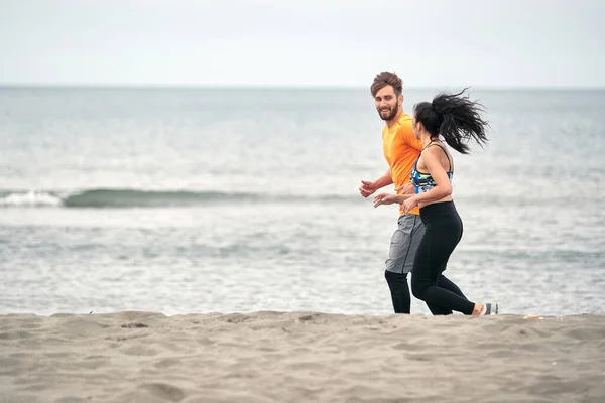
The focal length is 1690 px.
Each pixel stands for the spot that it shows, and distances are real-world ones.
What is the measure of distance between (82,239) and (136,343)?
61.1 ft

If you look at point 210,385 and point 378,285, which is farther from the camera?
point 378,285

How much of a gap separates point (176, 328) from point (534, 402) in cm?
419

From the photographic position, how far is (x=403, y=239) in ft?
43.5

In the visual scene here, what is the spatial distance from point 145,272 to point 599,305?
22.4 feet

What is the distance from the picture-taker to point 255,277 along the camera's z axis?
77.0 feet

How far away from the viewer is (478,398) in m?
9.49

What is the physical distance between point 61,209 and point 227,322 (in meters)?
29.4

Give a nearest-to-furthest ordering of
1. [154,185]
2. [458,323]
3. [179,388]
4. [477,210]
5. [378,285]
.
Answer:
[179,388]
[458,323]
[378,285]
[477,210]
[154,185]

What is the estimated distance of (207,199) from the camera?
1865 inches

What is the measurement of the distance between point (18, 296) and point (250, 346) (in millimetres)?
9608

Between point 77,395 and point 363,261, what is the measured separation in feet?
54.2

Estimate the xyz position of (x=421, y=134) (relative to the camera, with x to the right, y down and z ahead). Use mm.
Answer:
(909, -510, 12867)

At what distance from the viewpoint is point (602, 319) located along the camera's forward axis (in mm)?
12922

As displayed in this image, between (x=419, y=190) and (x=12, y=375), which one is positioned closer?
(x=12, y=375)

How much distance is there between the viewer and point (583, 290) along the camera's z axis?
864 inches

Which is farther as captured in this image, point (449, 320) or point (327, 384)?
point (449, 320)

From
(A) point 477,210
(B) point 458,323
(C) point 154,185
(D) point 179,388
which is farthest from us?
(C) point 154,185

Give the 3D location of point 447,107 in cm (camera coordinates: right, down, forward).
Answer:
(110, -72, 1283)

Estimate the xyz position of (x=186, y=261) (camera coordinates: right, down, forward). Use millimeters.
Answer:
(-1781, 918, 25859)

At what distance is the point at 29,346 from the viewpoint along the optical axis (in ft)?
38.8

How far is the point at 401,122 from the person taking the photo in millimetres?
13328

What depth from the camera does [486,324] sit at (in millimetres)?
12391
